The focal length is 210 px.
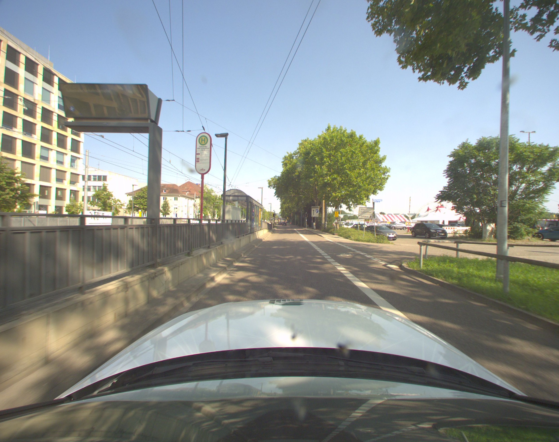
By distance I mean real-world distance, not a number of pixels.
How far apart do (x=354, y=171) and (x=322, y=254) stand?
1727cm

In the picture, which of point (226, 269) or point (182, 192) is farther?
point (182, 192)

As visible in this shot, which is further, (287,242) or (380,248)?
(287,242)

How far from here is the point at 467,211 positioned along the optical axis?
69.8ft

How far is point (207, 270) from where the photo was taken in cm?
567

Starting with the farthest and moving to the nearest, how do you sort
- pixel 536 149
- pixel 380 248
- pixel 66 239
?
pixel 536 149
pixel 66 239
pixel 380 248

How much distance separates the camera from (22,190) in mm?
22636

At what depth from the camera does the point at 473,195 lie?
18836 millimetres

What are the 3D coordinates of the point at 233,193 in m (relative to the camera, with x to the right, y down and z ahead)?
(-3.35, -1.71, 13.90)

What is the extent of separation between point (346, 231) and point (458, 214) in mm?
12088

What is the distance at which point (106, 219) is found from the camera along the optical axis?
65.2 feet

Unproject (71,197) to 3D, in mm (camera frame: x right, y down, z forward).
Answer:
(-42626, -4409, 42075)

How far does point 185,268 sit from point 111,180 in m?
96.1

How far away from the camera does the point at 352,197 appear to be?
839 inches

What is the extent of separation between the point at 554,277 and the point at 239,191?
14.3 meters

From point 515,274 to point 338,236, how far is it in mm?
15250

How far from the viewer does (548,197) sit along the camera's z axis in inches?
686

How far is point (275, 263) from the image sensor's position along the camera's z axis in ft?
23.9

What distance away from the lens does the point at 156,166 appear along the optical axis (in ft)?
13.7

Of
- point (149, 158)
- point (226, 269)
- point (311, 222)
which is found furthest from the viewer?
point (311, 222)

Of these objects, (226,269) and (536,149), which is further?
(536,149)

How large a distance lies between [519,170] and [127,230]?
112ft

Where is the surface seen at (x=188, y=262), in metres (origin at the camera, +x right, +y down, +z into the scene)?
(-2.28, 1.01, 5.01)
